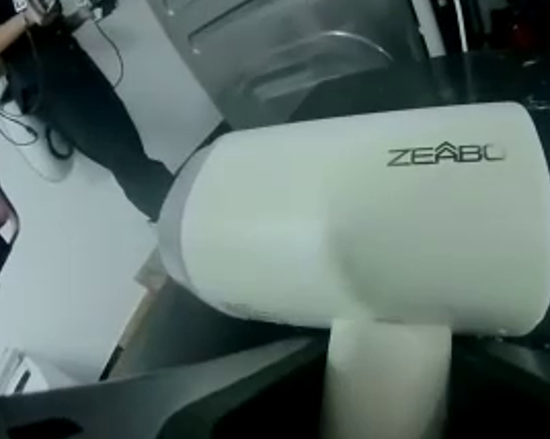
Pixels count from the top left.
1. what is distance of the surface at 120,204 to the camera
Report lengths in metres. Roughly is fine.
1.8 m or so.
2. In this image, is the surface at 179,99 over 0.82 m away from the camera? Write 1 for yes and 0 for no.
1
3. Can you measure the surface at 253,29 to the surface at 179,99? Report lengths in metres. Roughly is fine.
They're about 1.7 m apart.
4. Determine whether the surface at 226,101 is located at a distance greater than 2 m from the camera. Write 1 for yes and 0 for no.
0
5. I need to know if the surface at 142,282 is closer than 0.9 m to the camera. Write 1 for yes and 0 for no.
0
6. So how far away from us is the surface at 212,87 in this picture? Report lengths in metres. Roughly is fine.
The depth is 0.7 m.
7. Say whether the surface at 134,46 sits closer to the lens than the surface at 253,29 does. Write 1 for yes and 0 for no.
0
